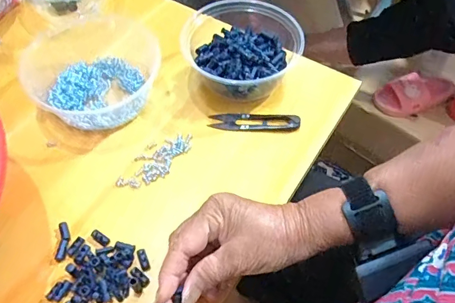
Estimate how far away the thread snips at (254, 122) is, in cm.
48.4
